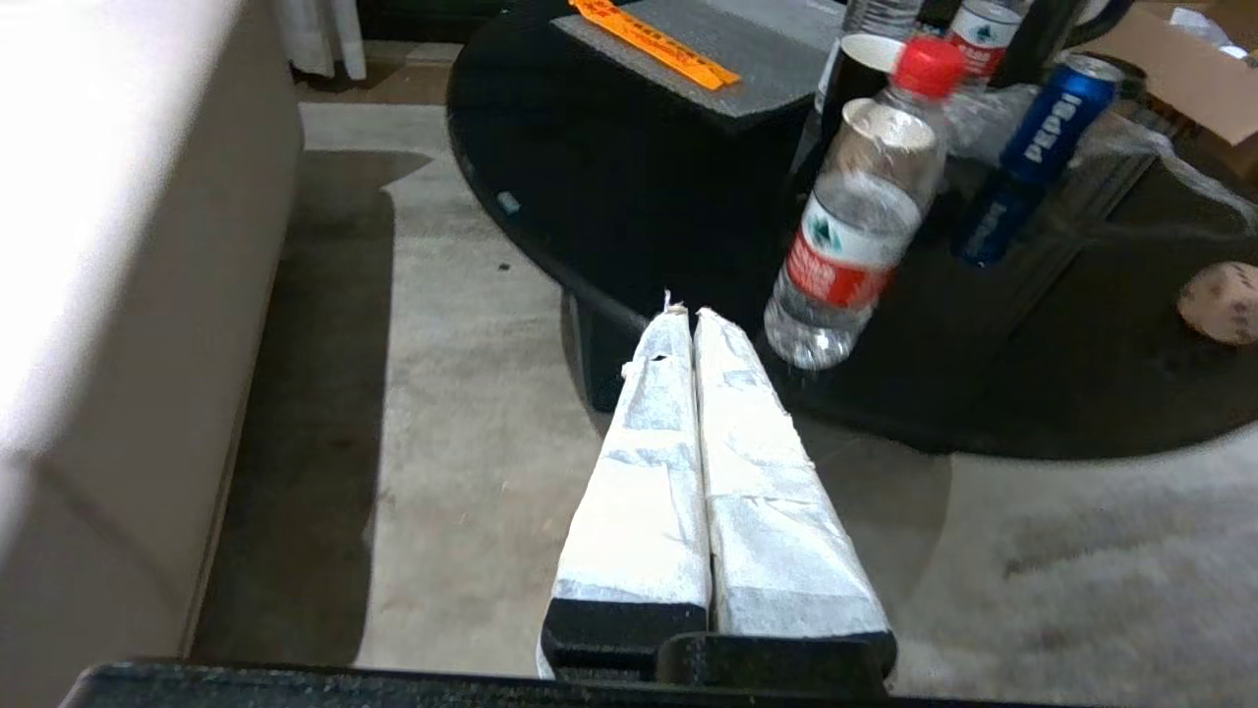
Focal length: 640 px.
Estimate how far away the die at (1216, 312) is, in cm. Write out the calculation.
Actual span ≈ 6.7 cm
Endpoints: (1216, 263), (1216, 342)
Apparent span = 342 - 263 = 79 px
Depth = focal length × actual span / apparent span = 640 × 6.7 / 79 = 54.3 cm
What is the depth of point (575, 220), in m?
0.533
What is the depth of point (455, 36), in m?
1.680
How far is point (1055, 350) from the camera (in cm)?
50.3
